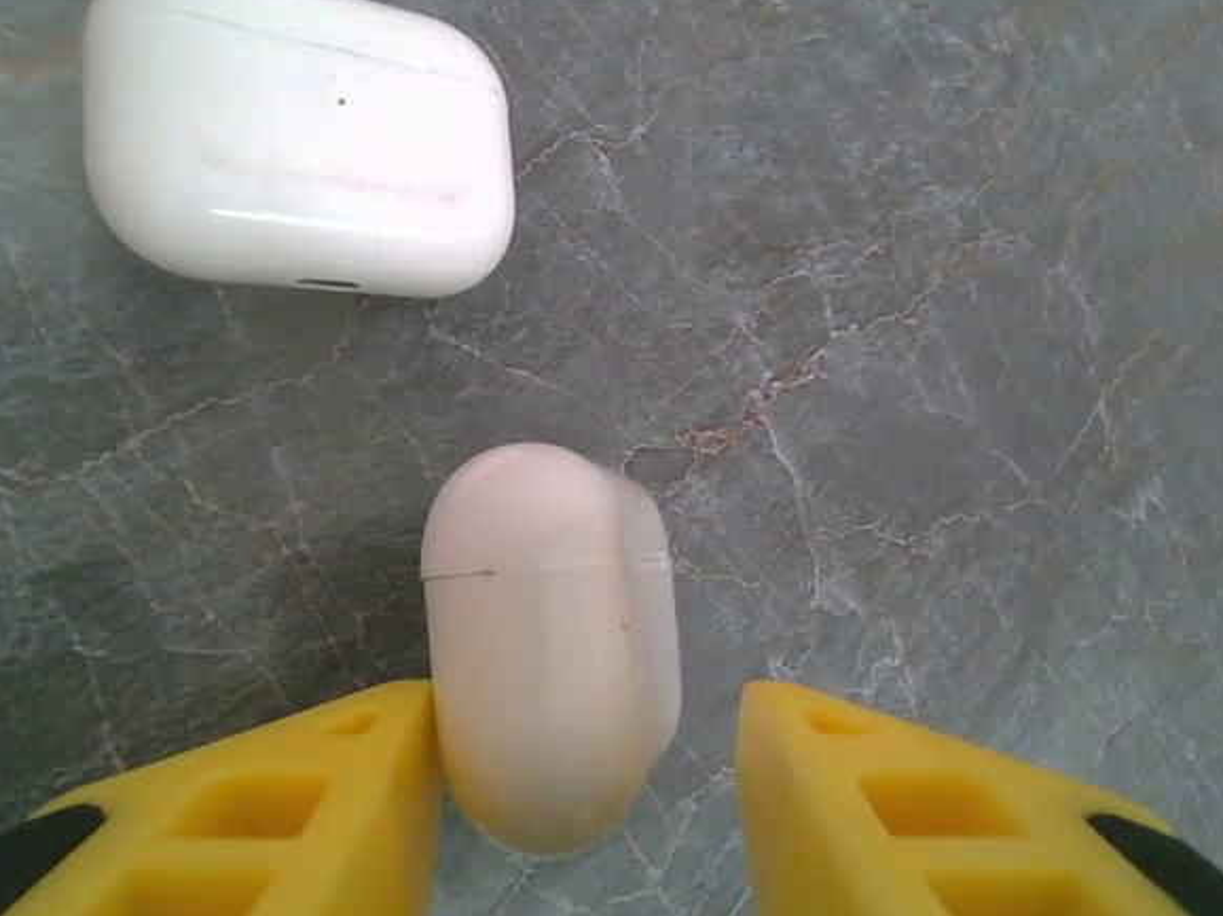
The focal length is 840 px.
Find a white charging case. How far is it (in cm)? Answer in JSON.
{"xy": [286, 132], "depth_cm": 10.9}
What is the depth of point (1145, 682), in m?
0.223
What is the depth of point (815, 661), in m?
0.162
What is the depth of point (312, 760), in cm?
7.3
